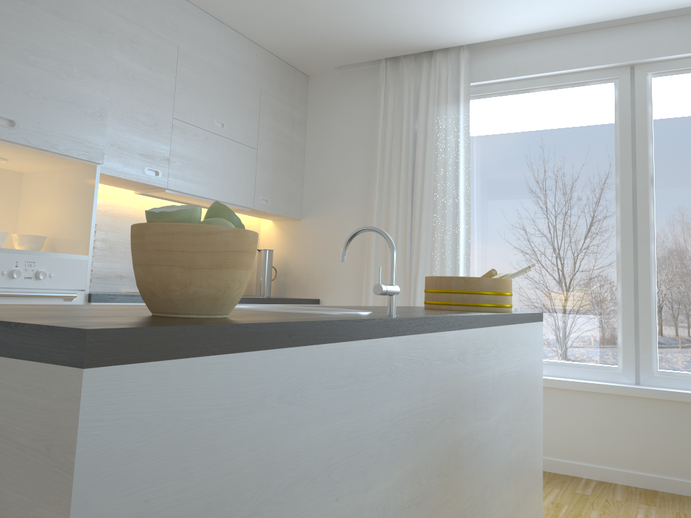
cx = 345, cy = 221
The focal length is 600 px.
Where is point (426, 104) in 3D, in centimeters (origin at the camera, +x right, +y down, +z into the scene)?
(57, -82, 418)

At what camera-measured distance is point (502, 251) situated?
394cm

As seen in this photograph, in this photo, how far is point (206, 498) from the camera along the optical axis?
758 mm

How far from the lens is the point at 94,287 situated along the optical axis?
3419mm

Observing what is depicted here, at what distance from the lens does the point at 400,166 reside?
13.7 ft

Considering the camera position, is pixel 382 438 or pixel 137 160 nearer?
pixel 382 438

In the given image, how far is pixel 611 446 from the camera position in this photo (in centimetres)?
340

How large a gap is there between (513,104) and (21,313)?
3.67 m

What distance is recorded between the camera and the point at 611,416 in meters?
3.42

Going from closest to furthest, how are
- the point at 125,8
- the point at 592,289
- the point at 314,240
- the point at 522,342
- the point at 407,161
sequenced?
1. the point at 522,342
2. the point at 125,8
3. the point at 592,289
4. the point at 407,161
5. the point at 314,240

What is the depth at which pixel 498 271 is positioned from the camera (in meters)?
3.93

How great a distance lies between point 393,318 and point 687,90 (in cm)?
312

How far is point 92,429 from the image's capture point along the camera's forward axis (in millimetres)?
614

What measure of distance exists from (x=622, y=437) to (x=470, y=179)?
5.85 feet

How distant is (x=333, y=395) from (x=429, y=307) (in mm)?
1557

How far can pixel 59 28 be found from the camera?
102 inches

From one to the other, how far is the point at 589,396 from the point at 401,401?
263 centimetres

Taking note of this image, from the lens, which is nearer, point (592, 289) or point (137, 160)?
point (137, 160)

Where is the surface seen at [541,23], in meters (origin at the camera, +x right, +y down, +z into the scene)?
(1.21, -1.22, 3.68)

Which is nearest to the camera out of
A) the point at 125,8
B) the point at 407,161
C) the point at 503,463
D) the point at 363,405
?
the point at 363,405

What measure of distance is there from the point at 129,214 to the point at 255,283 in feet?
4.41

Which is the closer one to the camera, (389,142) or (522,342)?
(522,342)

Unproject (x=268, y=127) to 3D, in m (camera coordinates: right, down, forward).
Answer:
(-0.55, -0.67, 4.28)
